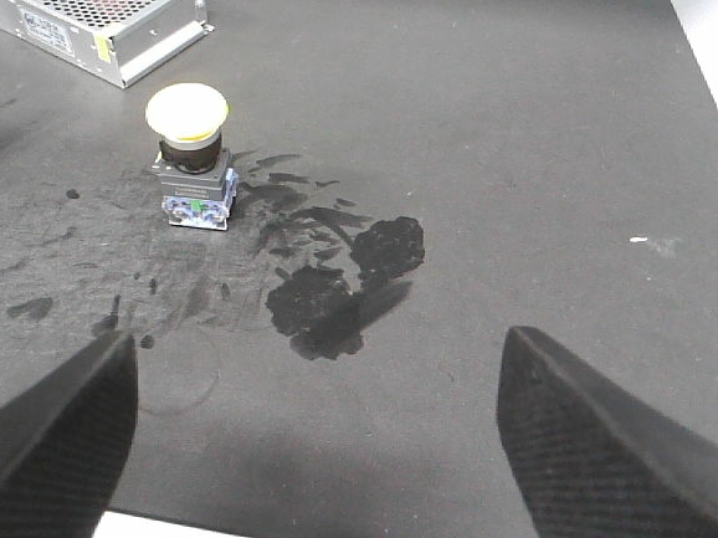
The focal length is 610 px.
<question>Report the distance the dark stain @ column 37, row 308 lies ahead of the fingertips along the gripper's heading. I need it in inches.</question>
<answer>6.7</answer>
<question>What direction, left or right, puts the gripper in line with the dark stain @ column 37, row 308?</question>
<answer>left</answer>
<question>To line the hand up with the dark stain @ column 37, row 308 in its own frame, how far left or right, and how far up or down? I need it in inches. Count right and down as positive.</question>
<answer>-5.4, 3.2</answer>
